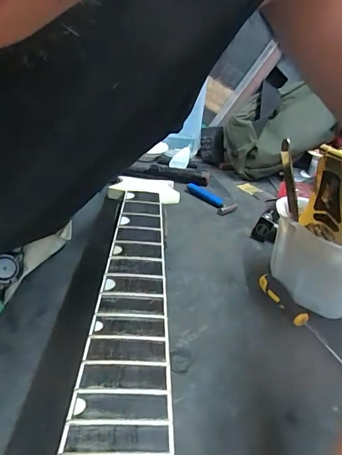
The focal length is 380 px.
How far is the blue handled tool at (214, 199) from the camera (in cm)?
70.1
